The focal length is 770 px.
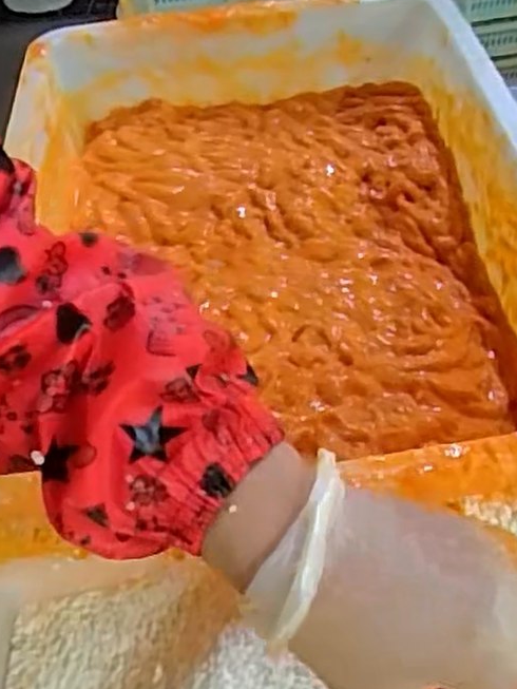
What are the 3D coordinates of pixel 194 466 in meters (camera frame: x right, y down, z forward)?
(-0.022, 0.042, 0.277)

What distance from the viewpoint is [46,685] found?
0.384 m

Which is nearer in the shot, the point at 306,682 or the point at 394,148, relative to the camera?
the point at 306,682

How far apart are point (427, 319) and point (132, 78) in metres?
0.368

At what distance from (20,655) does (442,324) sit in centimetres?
33.1

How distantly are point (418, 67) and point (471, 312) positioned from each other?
0.911ft

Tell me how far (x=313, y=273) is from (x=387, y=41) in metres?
0.268

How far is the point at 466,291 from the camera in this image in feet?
1.926

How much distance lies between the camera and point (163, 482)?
0.898 feet

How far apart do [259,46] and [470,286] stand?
0.311m

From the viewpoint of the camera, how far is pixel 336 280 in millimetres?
580

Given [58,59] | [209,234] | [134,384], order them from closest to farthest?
[134,384] < [209,234] < [58,59]

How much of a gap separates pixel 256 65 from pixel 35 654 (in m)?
0.531

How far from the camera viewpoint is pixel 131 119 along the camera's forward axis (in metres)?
0.709

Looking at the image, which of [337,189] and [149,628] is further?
[337,189]

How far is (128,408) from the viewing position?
0.895 ft

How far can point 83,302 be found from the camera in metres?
0.277

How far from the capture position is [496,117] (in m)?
0.554

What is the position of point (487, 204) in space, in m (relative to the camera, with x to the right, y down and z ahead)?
(0.173, -0.106, 0.562)

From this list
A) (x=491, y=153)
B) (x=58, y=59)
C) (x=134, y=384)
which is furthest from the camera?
(x=58, y=59)

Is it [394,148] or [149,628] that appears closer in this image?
[149,628]

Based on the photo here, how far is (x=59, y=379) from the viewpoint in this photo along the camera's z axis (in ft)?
0.893

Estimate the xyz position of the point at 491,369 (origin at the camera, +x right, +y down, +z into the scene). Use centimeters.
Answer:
(16.5, 1.8, 53.8)
